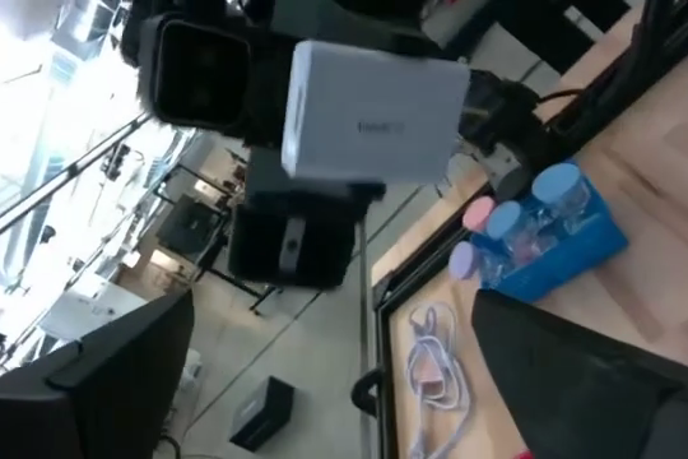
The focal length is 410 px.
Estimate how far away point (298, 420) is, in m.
2.723
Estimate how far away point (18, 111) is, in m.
3.689
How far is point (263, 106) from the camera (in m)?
0.188
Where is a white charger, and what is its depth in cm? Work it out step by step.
Location: (376, 101)
Opposite edges: (287, 106), (457, 131)
Apparent span = √((457 − 287)² + (131 − 106)²) = 172 px
True span ≈ 5.0 cm
Depth = focal length × true span ÷ apparent span = 410 × 5.0 ÷ 172 = 11.9 cm
